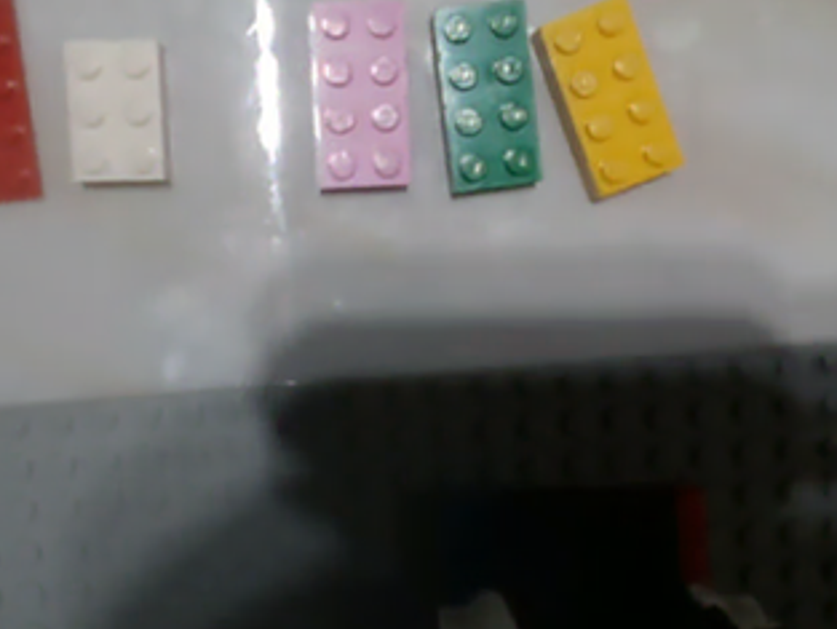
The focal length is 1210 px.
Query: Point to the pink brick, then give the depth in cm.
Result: (x=362, y=97), 21.4 cm
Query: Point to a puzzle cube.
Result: Puzzle cube not found
